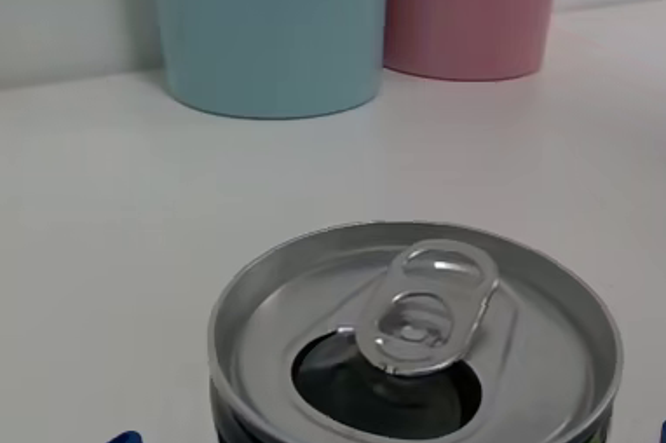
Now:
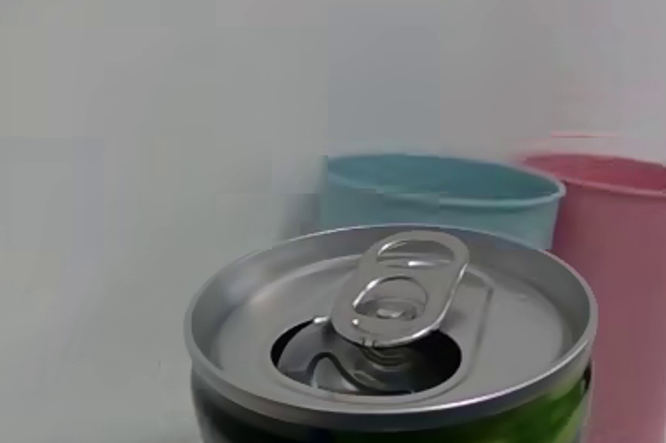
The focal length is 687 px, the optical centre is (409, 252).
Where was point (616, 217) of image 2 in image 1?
out of view
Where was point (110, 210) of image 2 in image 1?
out of view
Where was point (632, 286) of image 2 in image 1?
out of view
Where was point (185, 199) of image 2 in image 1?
out of view
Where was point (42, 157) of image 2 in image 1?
out of view
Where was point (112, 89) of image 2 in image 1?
out of view
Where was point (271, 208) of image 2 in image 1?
out of view
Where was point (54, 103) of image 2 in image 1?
out of view
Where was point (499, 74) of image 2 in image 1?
out of view
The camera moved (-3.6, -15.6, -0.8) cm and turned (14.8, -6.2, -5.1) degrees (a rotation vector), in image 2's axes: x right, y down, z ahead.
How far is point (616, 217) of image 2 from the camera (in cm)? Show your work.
Same point in image 1: out of view, so can't triangulate
Depth by eye ≈ 47.7 cm
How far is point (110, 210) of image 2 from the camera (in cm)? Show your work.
Same point in image 1: out of view, so can't triangulate
Depth by eye ≈ 44.5 cm
